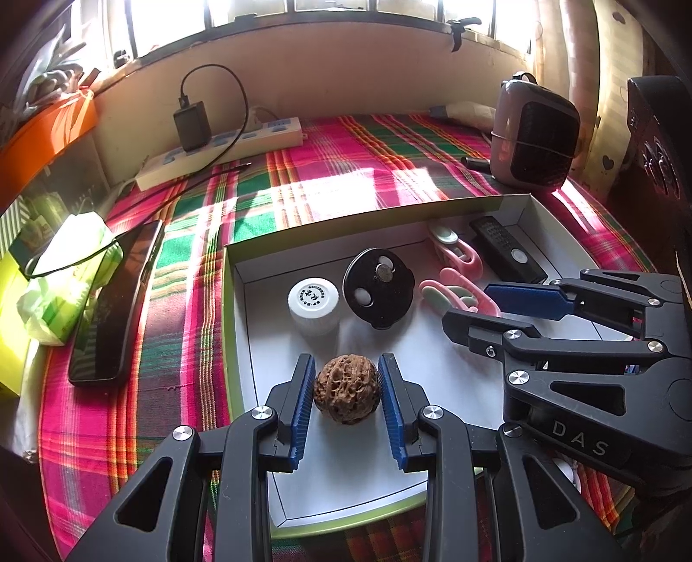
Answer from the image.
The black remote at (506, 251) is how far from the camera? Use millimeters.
154 mm
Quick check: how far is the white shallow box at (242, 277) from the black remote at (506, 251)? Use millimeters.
174 mm
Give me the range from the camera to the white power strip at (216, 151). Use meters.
0.29 m
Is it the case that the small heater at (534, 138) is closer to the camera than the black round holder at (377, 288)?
no
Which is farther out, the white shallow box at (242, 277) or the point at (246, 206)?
the point at (246, 206)
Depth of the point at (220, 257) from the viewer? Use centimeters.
19 cm
